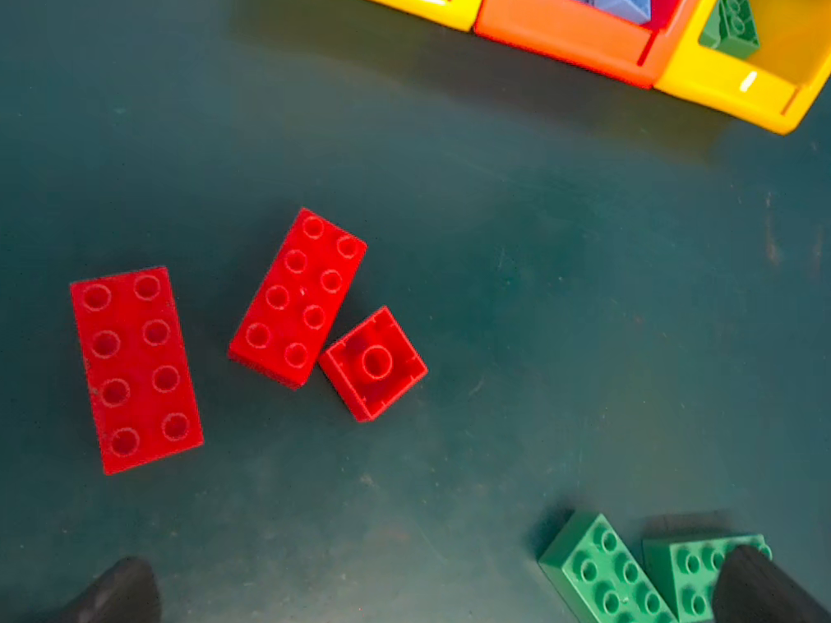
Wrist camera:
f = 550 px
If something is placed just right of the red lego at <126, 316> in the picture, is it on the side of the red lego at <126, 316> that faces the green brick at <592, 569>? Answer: yes
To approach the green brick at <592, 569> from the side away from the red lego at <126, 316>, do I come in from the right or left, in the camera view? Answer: right
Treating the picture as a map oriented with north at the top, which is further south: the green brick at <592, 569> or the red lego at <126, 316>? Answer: the green brick
